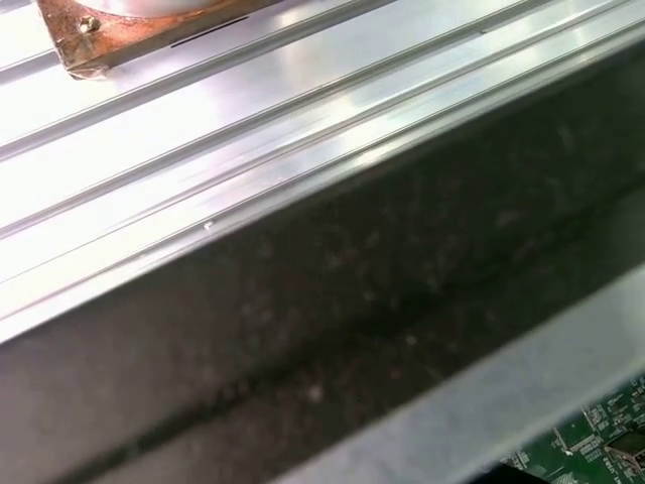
Input: What depth does the camera see point (x=380, y=141) at? Tell me briefly.
Output: It's roughly 22.2 cm from the lens.
Input: What is the distance between the camera and point (x=229, y=33)? Tell me briefly.
Output: That's 21.5 cm.
Input: please estimate depth for point (x=458, y=102)
Tell me briefly.
Output: Close to 22.8 cm.
Input: Can you tell how far point (x=293, y=109) is from the camera? Tell me briefly.
Output: Somewhere near 21.7 cm.
Input: Can you tell how far point (x=407, y=116) is from the camera? Tell me briefly.
Output: It's roughly 22.4 cm from the lens.
Input: Let me check the distance from point (x=380, y=141) to point (x=195, y=97). Tell me briefly.
Output: approx 10.3 cm
Input: Give the 3D distance separating point (x=276, y=110) and point (x=407, y=116). Tell me briefly.
Output: Looks like 7.3 cm.
